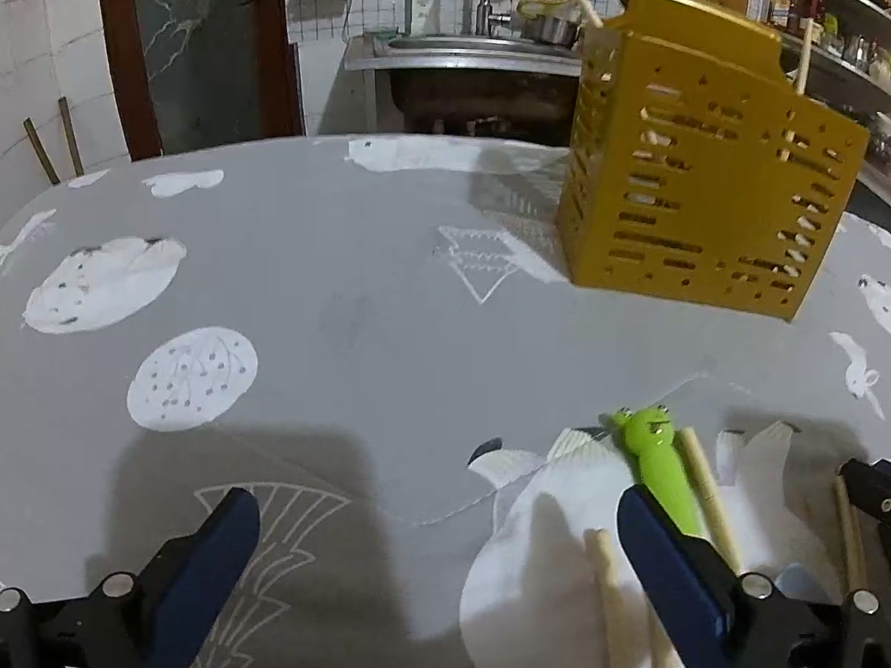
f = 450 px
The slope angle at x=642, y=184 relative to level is 88°.
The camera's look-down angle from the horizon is 44°.
